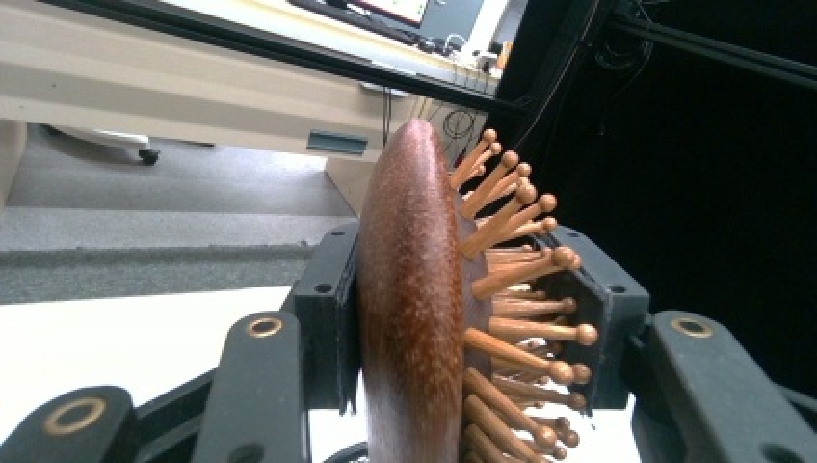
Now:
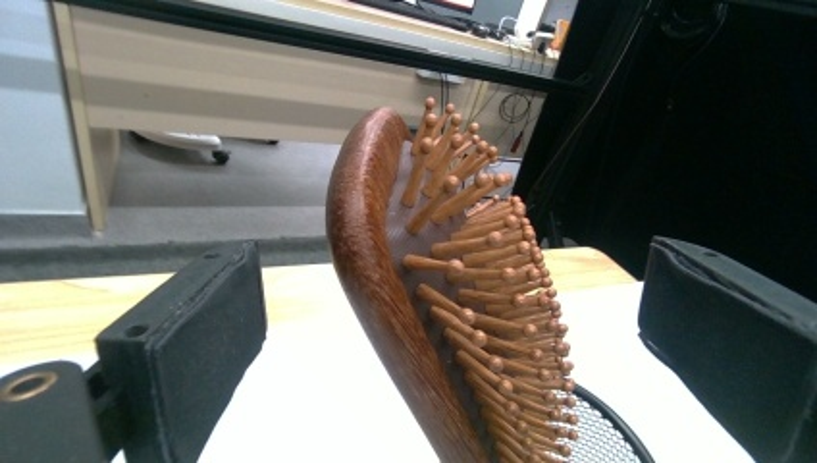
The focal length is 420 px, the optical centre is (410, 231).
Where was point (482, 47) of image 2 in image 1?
[428, 62]
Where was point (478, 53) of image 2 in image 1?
[424, 68]
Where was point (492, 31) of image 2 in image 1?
[438, 47]
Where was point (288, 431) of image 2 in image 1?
out of view
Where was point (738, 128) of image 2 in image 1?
[661, 157]
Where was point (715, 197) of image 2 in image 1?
[640, 221]
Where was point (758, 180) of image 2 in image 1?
[676, 207]
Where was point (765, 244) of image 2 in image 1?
[681, 267]
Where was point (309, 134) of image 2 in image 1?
[244, 138]
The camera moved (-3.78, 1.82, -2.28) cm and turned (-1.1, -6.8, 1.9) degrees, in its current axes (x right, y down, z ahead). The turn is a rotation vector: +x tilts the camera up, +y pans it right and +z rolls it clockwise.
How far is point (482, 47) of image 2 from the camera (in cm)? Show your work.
Match in image 1: (428, 62)
Lens distortion: small
Corrected for the turn = (428, 62) rotated by (1.1, 6.8, -1.9) degrees = (473, 49)
Parallax in x = 473 - 482 = -9 px, too small to triangulate
Estimated depth ≈ 139.5 cm
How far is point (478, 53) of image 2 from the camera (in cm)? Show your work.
Match in image 1: (424, 68)
Lens distortion: small
Corrected for the turn = (424, 68) rotated by (1.1, 6.8, -1.9) degrees = (469, 56)
Parallax in x = 469 - 478 = -9 px, too small to triangulate
Estimated depth ≈ 138.6 cm
